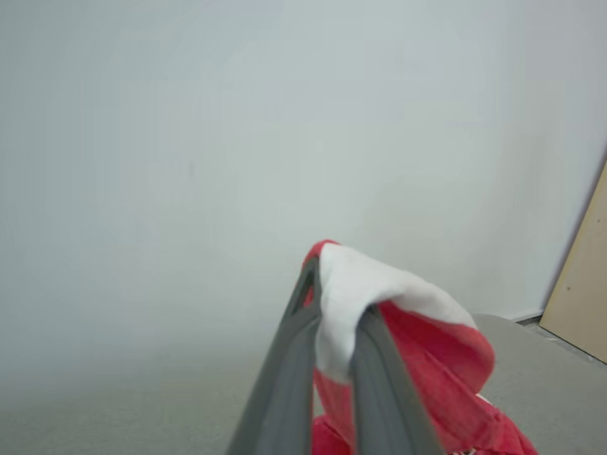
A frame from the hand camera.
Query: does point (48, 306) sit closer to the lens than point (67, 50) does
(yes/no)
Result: no
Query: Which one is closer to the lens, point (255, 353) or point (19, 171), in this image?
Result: point (19, 171)
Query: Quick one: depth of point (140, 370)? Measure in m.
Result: 0.589
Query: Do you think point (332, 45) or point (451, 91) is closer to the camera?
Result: point (332, 45)
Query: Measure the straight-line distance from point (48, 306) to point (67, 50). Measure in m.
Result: 0.383
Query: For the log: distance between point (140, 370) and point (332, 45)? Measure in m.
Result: 0.697
